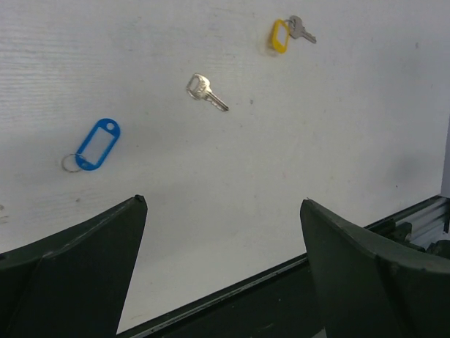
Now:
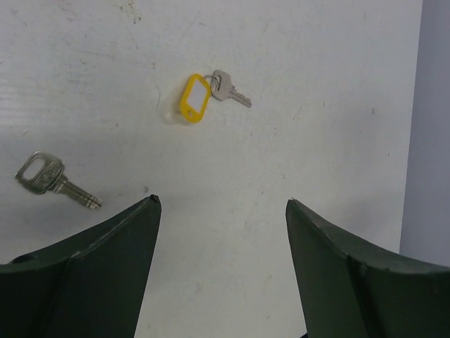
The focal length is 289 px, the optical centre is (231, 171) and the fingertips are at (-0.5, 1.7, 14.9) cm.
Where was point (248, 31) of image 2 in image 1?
out of view
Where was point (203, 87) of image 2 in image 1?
[284, 29]
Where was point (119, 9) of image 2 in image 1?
out of view
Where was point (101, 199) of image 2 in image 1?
[227, 106]
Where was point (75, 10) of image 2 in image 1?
out of view
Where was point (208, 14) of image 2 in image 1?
out of view
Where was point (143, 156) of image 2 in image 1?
[249, 79]
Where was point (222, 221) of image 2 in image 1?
[297, 129]
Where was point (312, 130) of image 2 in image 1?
[362, 62]
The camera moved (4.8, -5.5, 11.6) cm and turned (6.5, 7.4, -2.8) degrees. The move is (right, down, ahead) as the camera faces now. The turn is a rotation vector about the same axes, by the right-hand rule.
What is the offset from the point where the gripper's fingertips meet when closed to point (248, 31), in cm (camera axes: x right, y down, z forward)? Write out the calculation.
Same point in image 1: out of view, so can't triangulate
Estimated depth ≈ 27.1 cm
Right of the camera = (x - centre x) × depth / focal length = (248 - 231) × 27.1 / 289 = 1.6 cm
Down from the camera = (y - centre y) × depth / focal length = (31 - 171) × 27.1 / 289 = -13.1 cm
From the fingertips = (right, down, depth) - fingertips = (1.6, -13.1, 27.1) - (-0.5, 1.7, 14.9) = (2.1, -14.8, 12.2) cm
Between the fingers? no
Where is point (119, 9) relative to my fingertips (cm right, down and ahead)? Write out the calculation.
Same point in image 1: out of view, so can't triangulate
Estimated depth ≈ 19.3 cm
Right of the camera ≈ -7.6 cm
Down from the camera ≈ -11.0 cm
From the fingertips = (right, down, depth) - fingertips = (-7.6, -11.0, 19.3) - (-0.5, 1.7, 14.9) = (-7.1, -12.7, 4.4) cm
Between the fingers? no
